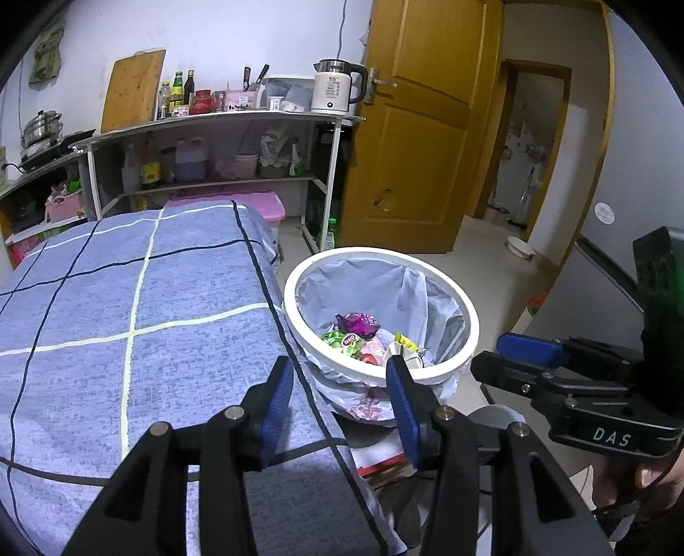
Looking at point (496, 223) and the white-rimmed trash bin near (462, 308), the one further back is point (496, 223).
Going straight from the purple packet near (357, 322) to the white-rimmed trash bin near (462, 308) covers 147 mm.
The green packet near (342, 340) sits 309 mm from the camera.
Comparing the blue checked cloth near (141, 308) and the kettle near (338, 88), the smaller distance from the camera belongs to the blue checked cloth.
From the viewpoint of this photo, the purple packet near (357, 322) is 367 mm away.
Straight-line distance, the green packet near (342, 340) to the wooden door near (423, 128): 1226 mm.
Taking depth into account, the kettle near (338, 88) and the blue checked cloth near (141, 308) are 945 mm apart.
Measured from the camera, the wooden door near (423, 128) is 1066 mm away.
